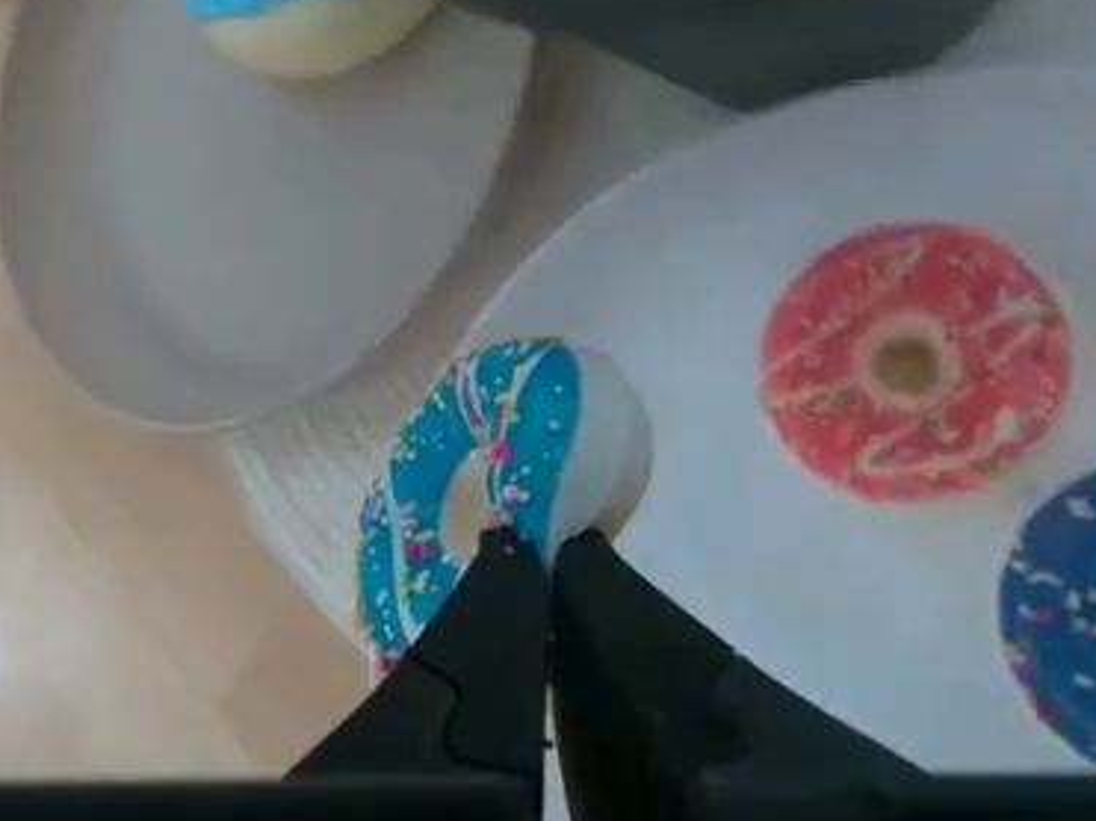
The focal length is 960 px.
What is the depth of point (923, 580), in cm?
16.3
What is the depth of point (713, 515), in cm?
18.3
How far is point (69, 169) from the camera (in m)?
0.294
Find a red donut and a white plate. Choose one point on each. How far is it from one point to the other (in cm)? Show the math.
Red donut: at (920, 347), depth ≈ 15.2 cm
White plate: at (237, 211), depth ≈ 26.1 cm
Offset in the image plane ≈ 14.2 cm
Depth offset = 26.1 - 15.2 = 10.9 cm
Straight-line distance = √(offset in the image plane² + depth offset²) = √(14.2² + 10.9²) = 17.9 cm
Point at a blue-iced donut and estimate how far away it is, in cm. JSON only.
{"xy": [518, 450], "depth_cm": 10.9}
